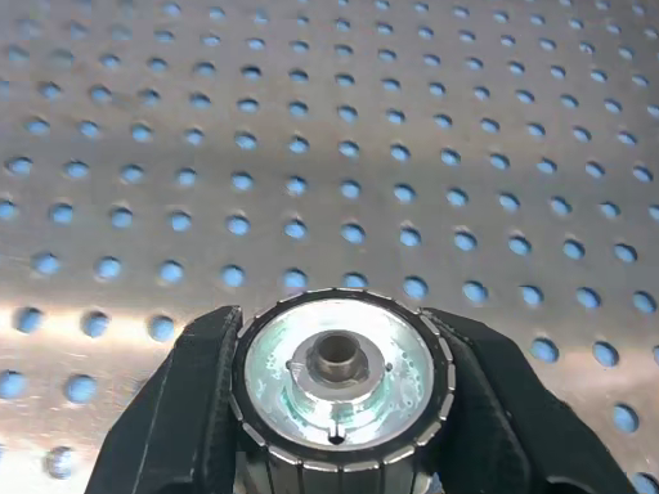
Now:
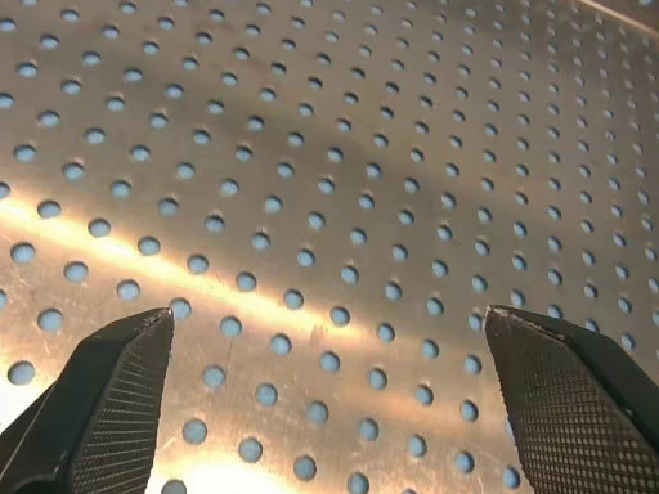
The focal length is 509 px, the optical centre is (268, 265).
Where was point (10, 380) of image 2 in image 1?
out of view
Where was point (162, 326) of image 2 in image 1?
on the gripper
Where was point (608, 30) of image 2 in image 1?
out of view
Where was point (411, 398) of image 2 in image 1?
hidden
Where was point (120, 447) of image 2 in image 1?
on the gripper
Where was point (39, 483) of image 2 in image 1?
on the gripper
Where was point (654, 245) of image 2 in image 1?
out of view
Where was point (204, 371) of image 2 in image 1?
out of view
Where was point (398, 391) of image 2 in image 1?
hidden
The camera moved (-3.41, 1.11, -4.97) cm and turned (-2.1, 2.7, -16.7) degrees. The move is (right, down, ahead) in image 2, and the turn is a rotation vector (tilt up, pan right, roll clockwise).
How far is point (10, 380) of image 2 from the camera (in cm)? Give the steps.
Same point in image 1: out of view, so can't triangulate
Estimated depth: about 15.0 cm
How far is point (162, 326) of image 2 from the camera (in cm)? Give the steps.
Same point in image 1: it moves with the camera, so can't triangulate
Estimated depth: about 10.1 cm
